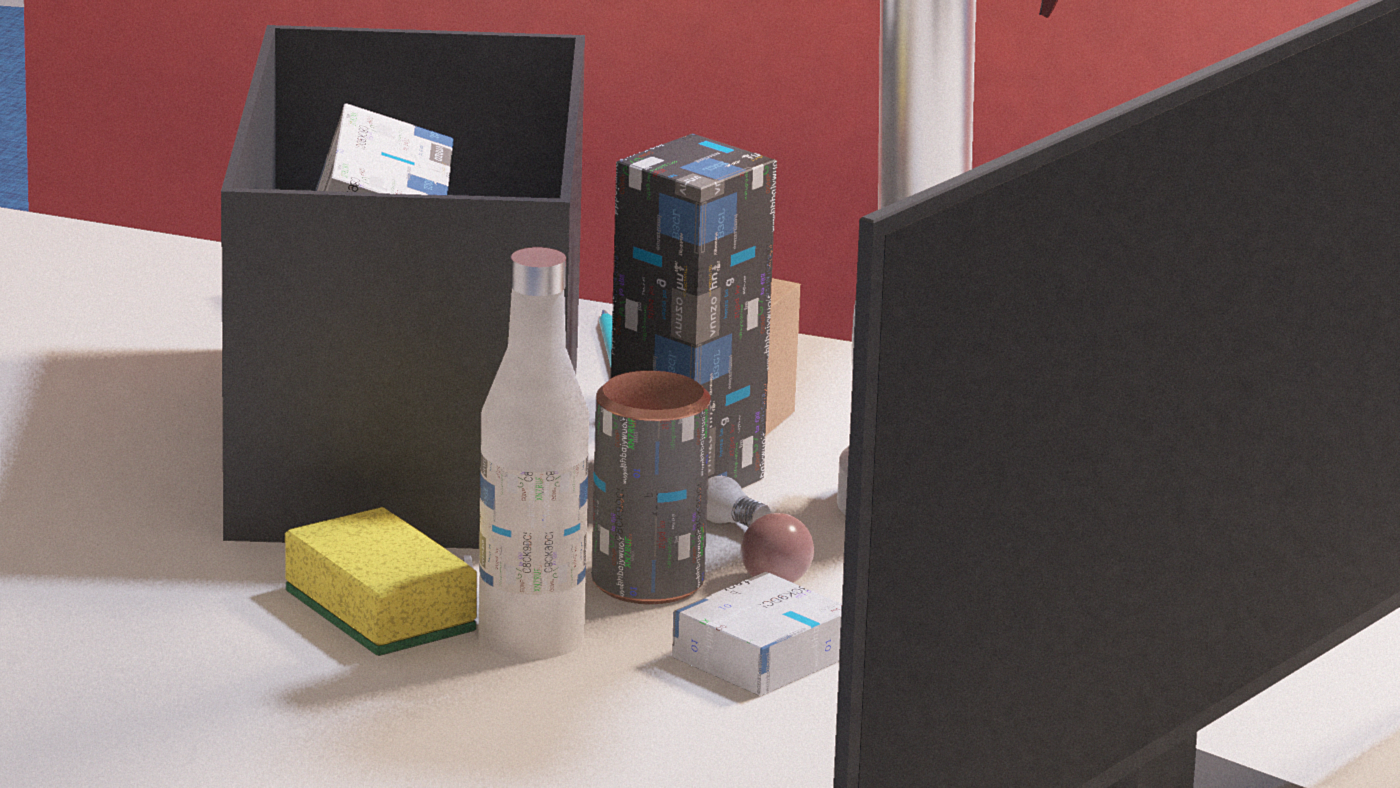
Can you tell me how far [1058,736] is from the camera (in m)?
2.447

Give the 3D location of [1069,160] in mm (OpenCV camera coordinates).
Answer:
(172, -109, 2310)

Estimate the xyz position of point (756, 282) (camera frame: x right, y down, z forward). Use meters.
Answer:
(0.034, -0.067, 2.970)

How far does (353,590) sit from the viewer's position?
279.2cm

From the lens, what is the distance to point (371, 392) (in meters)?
2.886

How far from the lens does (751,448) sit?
9.884ft

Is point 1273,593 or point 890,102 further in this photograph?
point 890,102

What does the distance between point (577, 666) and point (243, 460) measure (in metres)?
0.259

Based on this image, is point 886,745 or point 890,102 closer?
point 886,745

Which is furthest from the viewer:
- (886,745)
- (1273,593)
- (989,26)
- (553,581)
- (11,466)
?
(989,26)

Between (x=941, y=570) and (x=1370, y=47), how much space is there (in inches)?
15.59

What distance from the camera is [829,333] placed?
3.575 m

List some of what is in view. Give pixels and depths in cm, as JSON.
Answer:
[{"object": "bulb", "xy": [732, 503], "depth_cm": 294.9}, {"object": "sponge", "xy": [381, 581], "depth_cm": 278.8}]

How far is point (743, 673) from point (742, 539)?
0.468 ft

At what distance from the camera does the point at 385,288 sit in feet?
9.387

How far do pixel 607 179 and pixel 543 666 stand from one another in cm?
86.6

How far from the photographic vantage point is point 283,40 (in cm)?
311.3

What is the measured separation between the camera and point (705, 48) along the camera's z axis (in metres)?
3.526
